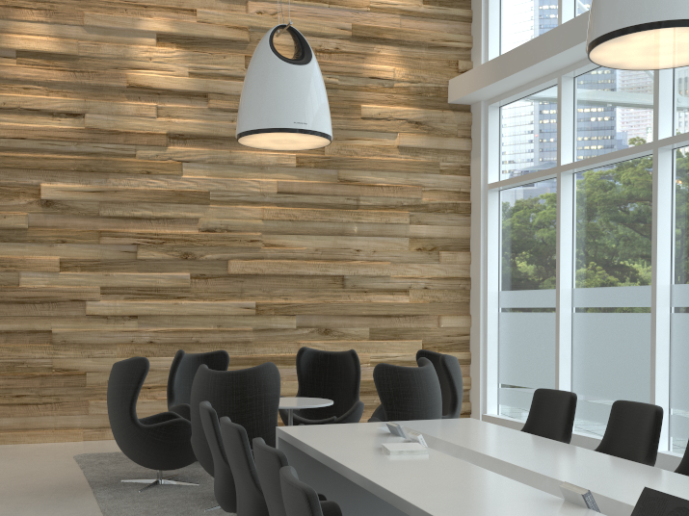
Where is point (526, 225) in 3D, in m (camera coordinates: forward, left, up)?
(10.72, -2.28, 0.40)

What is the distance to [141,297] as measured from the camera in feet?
33.9

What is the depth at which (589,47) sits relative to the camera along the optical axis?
204 inches

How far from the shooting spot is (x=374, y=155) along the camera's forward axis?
11214 millimetres

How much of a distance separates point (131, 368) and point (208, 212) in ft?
12.2

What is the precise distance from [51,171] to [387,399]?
18.3 ft

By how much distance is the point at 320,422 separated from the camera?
335 inches

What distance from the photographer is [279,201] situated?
427 inches

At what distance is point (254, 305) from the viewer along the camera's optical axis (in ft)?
35.0

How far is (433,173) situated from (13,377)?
5.79 metres

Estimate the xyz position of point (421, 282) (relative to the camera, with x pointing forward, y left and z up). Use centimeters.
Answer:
(1127, -102, -33)

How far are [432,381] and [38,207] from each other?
5608mm

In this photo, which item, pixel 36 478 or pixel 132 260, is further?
pixel 132 260

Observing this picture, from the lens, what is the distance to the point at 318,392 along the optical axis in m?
9.27

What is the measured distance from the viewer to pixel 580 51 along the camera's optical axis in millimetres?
9260

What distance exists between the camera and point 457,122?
11.5 meters

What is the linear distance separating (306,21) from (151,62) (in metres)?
2.00

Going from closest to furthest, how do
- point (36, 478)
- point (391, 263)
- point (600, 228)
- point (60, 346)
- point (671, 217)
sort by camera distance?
point (36, 478), point (671, 217), point (600, 228), point (60, 346), point (391, 263)

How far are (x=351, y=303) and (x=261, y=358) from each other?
1.35 metres

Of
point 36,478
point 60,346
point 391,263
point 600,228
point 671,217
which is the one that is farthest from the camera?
point 391,263

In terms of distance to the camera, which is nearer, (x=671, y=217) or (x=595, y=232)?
(x=671, y=217)

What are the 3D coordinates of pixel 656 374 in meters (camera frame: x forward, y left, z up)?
(8.25, -3.06, -1.13)

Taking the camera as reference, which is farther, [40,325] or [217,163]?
[217,163]
